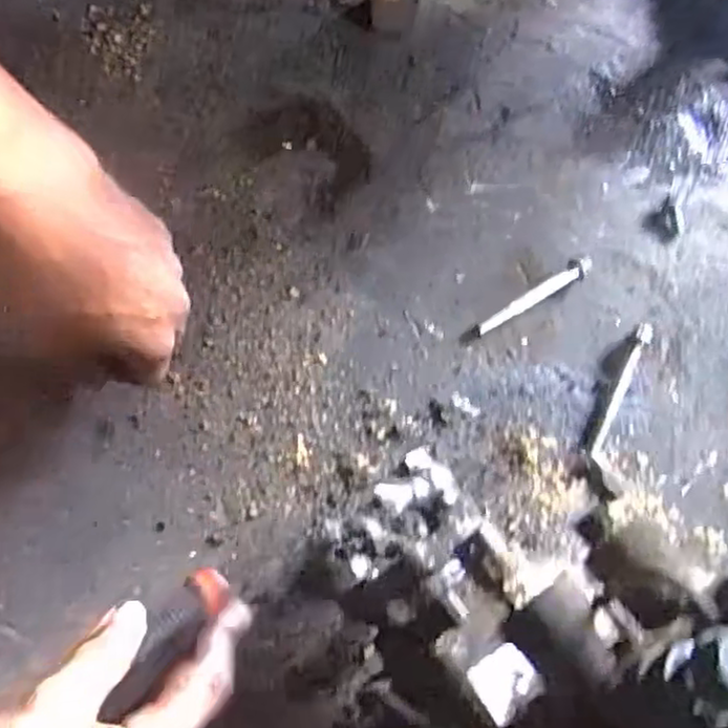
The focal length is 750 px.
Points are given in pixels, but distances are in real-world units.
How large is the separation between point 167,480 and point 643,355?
0.320m

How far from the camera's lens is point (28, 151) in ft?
1.013

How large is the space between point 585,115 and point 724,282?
0.160 meters

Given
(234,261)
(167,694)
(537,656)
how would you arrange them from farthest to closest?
1. (234,261)
2. (167,694)
3. (537,656)

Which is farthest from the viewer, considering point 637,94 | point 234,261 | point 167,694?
point 637,94

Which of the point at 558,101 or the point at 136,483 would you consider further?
the point at 558,101

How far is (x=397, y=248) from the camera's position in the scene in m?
0.526

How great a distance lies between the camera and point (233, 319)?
0.499 meters

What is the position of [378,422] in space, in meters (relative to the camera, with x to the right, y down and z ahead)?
(0.009, 0.037, 0.479)

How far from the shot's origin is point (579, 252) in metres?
0.527

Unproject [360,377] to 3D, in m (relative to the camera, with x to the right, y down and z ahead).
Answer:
(-0.002, 0.009, 0.489)

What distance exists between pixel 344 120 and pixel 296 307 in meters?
0.160

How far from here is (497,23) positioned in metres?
0.591

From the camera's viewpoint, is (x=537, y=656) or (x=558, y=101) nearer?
(x=537, y=656)

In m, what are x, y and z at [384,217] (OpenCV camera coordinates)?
(0.015, -0.104, 0.534)

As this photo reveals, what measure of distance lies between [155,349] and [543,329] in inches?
10.06

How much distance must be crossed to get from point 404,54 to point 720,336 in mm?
314

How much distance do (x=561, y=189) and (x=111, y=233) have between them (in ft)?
1.095

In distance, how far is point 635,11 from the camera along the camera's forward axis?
587mm

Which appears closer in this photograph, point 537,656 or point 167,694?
point 537,656

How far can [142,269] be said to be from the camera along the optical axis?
1.198 feet

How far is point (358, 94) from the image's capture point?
56.9cm

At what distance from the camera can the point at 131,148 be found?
53.8cm
